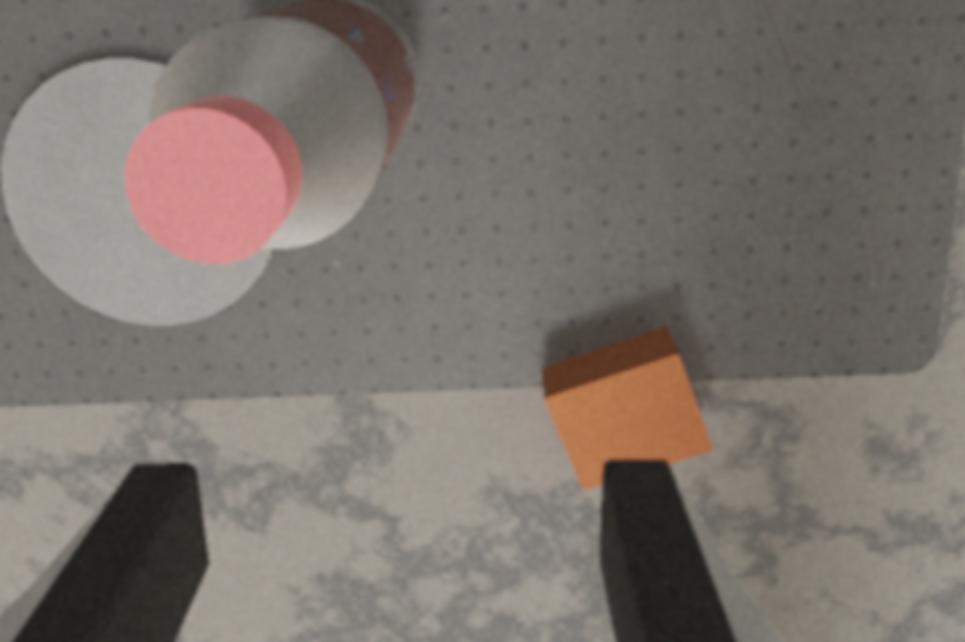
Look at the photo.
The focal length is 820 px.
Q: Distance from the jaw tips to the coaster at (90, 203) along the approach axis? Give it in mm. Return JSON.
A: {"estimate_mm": 189}
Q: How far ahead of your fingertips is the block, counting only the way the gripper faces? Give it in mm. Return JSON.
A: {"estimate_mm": 167}
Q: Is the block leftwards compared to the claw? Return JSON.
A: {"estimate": false}
